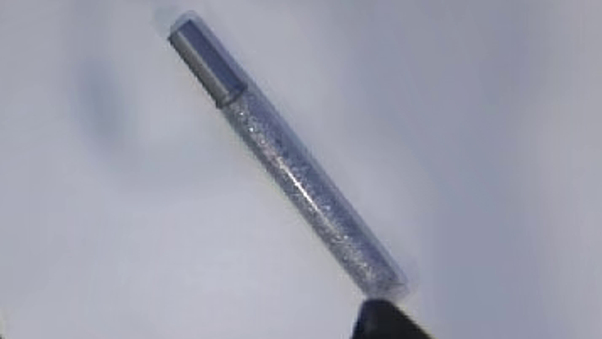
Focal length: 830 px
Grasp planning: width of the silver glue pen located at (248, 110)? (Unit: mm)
16 mm

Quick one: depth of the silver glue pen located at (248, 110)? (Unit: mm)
298 mm

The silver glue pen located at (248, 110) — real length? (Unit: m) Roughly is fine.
0.13 m

